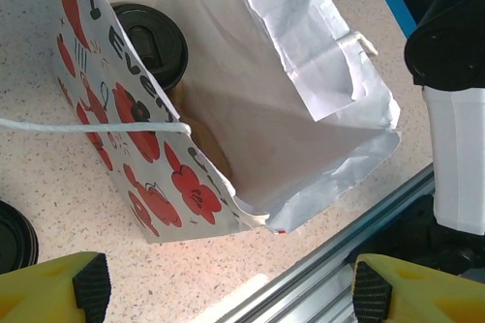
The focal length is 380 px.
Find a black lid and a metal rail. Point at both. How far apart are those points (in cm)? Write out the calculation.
Black lid: at (149, 45), depth ≈ 32.4 cm
Metal rail: at (330, 260), depth ≈ 48.9 cm
Difference across the image ≈ 31.5 cm
Depth difference = 48.9 − 32.4 = 16.5 cm
Straight-line distance = √(difference across the image² + depth difference²) = √(31.5² + 16.5²) = 35.6 cm
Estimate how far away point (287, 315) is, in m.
0.442
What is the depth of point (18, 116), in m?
0.383
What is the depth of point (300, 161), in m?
0.310
